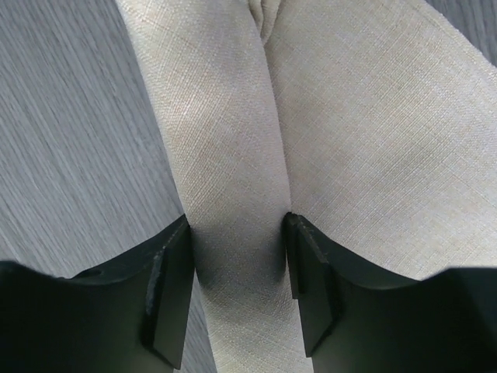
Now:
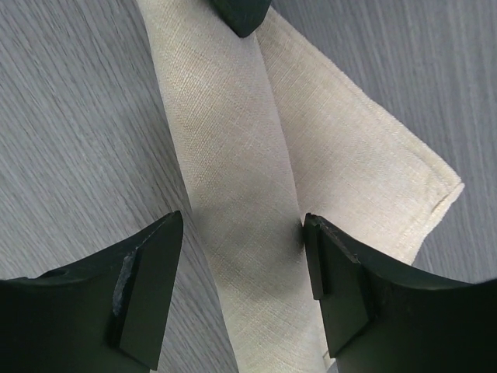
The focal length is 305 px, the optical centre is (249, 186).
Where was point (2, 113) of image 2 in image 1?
[67, 113]
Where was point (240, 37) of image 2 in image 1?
moved
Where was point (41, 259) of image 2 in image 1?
[93, 261]
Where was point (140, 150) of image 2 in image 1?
hidden
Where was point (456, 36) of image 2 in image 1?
out of view
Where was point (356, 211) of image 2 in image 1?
[440, 241]
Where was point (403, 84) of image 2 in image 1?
out of view
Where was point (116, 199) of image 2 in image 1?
[169, 207]
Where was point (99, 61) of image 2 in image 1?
hidden
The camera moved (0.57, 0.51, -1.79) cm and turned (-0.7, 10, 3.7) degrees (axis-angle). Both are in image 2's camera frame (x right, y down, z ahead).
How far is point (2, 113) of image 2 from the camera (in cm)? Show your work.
Same point in image 1: (67, 113)
Lens distortion: small
Corrected for the turn = (67, 113) rotated by (0.7, -10, -3.7) degrees = (-21, 114)
Disparity in x = -21 - 2 = -23 px
Pixels from centre = -21 - 249 = -270 px
Depth = (focal length · move right - pixels from centre · move ahead) / disparity = (305 · 0.57 - (-270) · (-1.79)) / (-23) = (173.85 - 483.3) / (-23) = -309.45 / (-23) = 13.5 cm
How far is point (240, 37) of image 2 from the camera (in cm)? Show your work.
Same point in image 1: it moved, so can't triangulate
Estimated depth ≈ 13.2 cm
